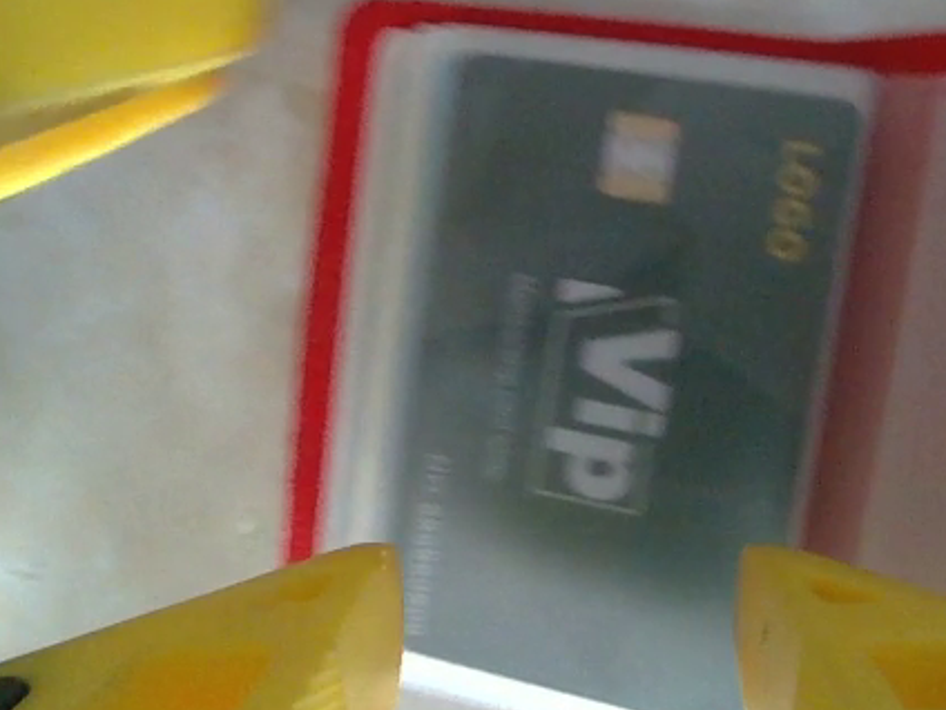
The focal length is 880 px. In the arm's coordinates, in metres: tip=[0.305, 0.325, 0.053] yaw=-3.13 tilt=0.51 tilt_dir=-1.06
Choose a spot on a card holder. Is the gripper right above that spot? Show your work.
Card holder: at (326, 271)
Where the gripper would land: (635, 492)
Gap right in the image ≈ -0.051 m
Gap up in the image ≈ 0.033 m
Image right, in the arm's axes = (cos(yaw), sin(yaw)) = (cos(-3.13), sin(-3.13)) = (-1.000, -0.012)
Image up, in the arm's axes = (-sin(yaw), cos(yaw)) = (0.012, -1.000)
Move = gap right × image right + gap up × image up = -0.051 × (-1.000, -0.012) + 0.033 × (0.012, -1.000) = (0.051, -0.032) m
Target = tip + move = (0.305, 0.325) + (0.051, -0.032) = (0.356, 0.293) m
Distance to move = √(0.051² + (-0.032)²) = 0.060 m
Lined up (within 0.02 m)? 0.060 ≥ 0.02, so no
